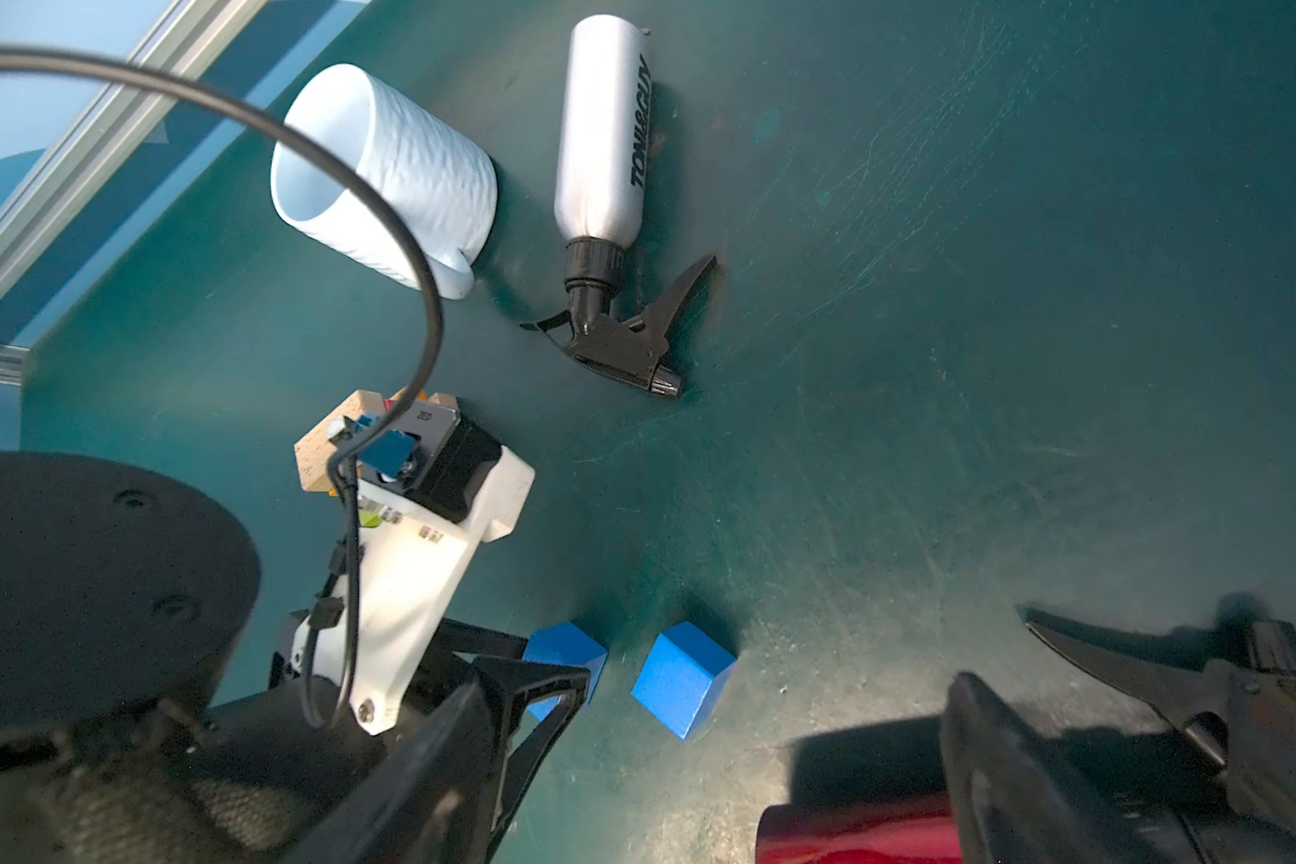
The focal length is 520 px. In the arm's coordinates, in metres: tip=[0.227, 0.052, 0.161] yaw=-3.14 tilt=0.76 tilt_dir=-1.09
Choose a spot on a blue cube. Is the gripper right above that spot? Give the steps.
Blue cube: at (684, 677)
Where the gripper would land: (834, 596)
Gap right in the picture ≈ -0.059 m
Gap up in the picture ≈ -0.030 m
Picture right, in the arm's axes = (cos(yaw), sin(yaw)) = (cos(-3.14), sin(-3.14)) = (-1.000, -0.002)
Picture up, in the arm's axes = (-sin(yaw), cos(yaw)) = (0.002, -1.000)
Move = gap right × picture right + gap up × picture up = -0.059 × (-1.000, -0.002) + (-0.030) × (0.002, -1.000) = (0.059, 0.030) m
Target = tip + move = (0.227, 0.052) + (0.059, 0.030) = (0.286, 0.082) m
Distance to move = √(0.059² + 0.030²) = 0.066 m
Lined up (within 0.02 m)? 0.066 ≥ 0.02, so no
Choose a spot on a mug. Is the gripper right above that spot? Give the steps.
Mug: at (414, 159)
Where the gripper would land: (834, 596)
Gap right in the picture ≈ -0.210 m
Gap up in the picture ≈ 0.217 m
Picture right, in the arm's axes = (cos(yaw), sin(yaw)) = (cos(-3.14), sin(-3.14)) = (-1.000, -0.002)
Picture up, in the arm's axes = (-sin(yaw), cos(yaw)) = (0.002, -1.000)
Move = gap right × picture right + gap up × picture up = -0.210 × (-1.000, -0.002) + 0.217 × (0.002, -1.000) = (0.210, -0.217) m
Target = tip + move = (0.227, 0.052) + (0.210, -0.217) = (0.437, -0.165) m
Distance to move = √(0.210² + (-0.217)²) = 0.302 m
Lined up (within 0.02 m)? 0.302 ≥ 0.02, so no
